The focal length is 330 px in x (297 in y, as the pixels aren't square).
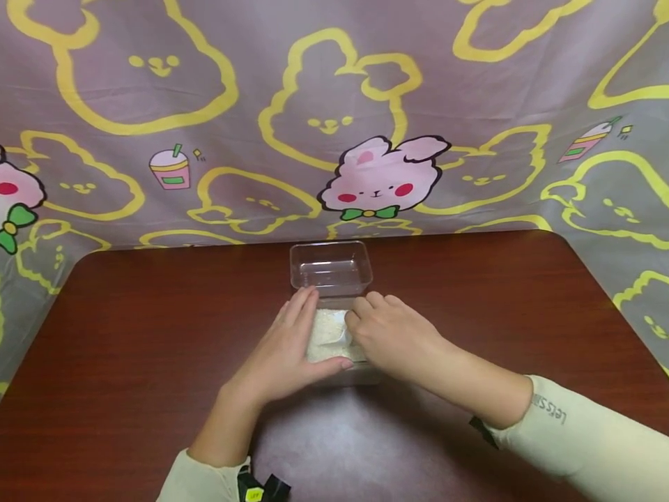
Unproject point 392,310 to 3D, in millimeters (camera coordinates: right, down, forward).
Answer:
(64, 74, 381)

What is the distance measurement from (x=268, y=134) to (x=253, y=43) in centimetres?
11.2

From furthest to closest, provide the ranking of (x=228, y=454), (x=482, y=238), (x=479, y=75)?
1. (x=482, y=238)
2. (x=479, y=75)
3. (x=228, y=454)

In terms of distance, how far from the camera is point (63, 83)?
1.078ft

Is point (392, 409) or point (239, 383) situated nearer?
point (239, 383)

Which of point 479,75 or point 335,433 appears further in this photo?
point 335,433

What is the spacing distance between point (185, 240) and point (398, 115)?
1.569ft

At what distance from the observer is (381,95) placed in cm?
40.0

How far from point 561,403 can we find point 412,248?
1.562 ft

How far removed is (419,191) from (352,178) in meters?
0.125

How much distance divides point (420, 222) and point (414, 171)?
0.464 ft

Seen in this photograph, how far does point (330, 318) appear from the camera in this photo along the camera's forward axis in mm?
466

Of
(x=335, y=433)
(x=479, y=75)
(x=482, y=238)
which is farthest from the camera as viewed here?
(x=482, y=238)

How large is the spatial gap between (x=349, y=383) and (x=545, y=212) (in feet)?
1.721

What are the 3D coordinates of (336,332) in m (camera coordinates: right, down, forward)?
(0.001, 0.124, 0.451)

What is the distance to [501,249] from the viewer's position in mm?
735

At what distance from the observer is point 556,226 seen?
2.281 ft

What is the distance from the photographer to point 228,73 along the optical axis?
1.114 ft

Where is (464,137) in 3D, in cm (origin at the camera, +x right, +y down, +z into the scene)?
(17.4, -17.0, 46.4)

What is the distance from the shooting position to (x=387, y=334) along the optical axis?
1.160ft

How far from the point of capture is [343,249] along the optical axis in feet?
2.156

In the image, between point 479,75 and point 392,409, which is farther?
point 392,409

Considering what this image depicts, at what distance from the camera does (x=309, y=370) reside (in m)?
0.375
